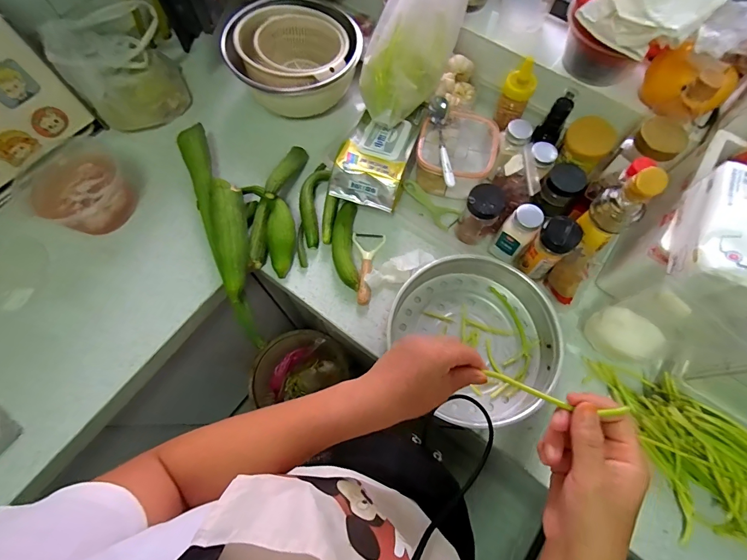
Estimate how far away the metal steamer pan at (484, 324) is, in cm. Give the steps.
Endpoints: (387, 342), (564, 342)
True size ≈ 27.9 cm
Size in pixels = 564 − 387 = 177 px
Focal length ≈ 370 px
Depth = focal length × true size ÷ size in pixels = 370 × 27.9 ÷ 177 = 58.3 cm
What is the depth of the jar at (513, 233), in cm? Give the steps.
Endpoints: (538, 206), (494, 257)
True size ≈ 11.2 cm
Size in pixels = √((538 − 494)² + (257 − 206)²) = 67 px
Depth = focal length × true size ÷ size in pixels = 370 × 11.2 ÷ 67 = 61.9 cm
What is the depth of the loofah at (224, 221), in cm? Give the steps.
Endpoints: (193, 124), (263, 344)
True size ≈ 38.2 cm
Size in pixels = √((263 − 193)² + (344 − 124)²) = 231 px
Depth = focal length × true size ÷ size in pixels = 370 × 38.2 ÷ 231 = 61.2 cm
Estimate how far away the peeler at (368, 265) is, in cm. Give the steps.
Endpoints: (369, 234), (364, 306)
True size ≈ 12.6 cm
Size in pixels = √((369 − 364)² + (306 − 234)²) = 72 px
Depth = focal length × true size ÷ size in pixels = 370 × 12.6 ÷ 72 = 64.8 cm
